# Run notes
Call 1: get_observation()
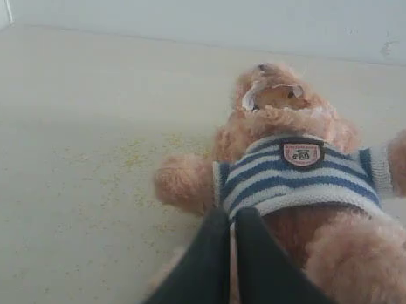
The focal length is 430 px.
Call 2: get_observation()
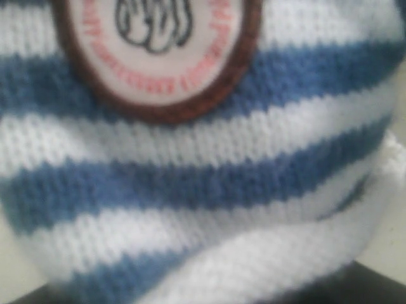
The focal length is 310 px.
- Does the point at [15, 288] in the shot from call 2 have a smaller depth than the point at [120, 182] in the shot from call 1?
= yes
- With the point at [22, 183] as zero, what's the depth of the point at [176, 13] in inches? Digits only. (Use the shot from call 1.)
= 9.4
